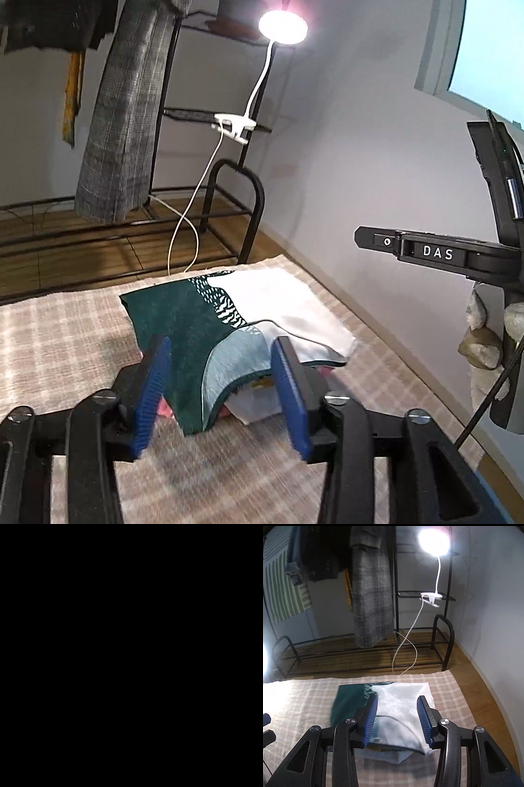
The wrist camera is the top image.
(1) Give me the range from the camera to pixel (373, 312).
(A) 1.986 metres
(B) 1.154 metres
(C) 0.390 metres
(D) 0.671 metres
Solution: B
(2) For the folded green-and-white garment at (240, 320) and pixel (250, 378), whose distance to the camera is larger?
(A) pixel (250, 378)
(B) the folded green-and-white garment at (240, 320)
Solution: B
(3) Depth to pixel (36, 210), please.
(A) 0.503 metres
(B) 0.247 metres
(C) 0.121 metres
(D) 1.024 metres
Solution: D
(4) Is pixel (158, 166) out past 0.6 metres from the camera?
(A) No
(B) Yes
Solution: B
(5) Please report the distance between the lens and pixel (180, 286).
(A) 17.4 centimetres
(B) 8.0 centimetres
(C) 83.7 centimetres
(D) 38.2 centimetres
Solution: D
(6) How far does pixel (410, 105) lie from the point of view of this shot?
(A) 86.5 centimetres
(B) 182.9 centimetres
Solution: A
